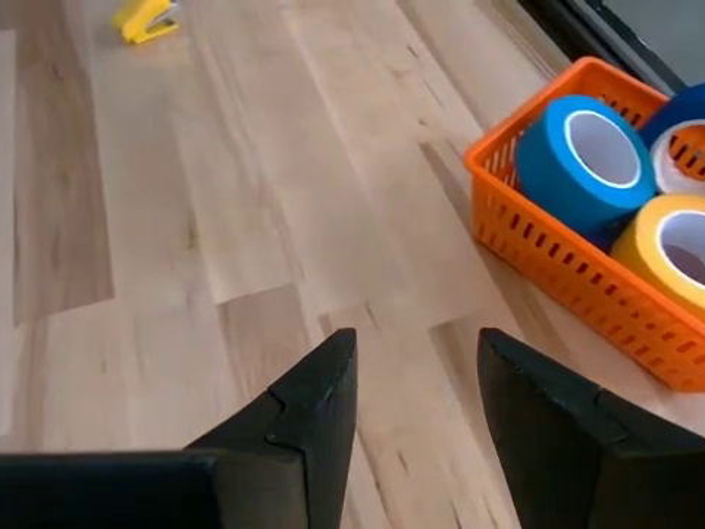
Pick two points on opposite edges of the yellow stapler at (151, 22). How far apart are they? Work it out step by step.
Physical span: about 4.2 cm
Endpoints: (112, 22), (175, 22)
Span in the image = 175 - 112 = 63 px
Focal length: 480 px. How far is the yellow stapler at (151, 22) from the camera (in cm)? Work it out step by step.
Distance from the camera = focal length * physical span / span in the image = 480 * 4.2 / 63 = 32.0 cm
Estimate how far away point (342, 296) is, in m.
0.233
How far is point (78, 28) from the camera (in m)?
0.325
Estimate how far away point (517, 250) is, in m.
0.232
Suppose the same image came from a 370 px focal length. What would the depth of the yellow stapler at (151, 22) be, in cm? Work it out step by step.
Distance from the camera = focal length * physical span / span in the image = 370 * 4.2 / 63 = 24.7 cm
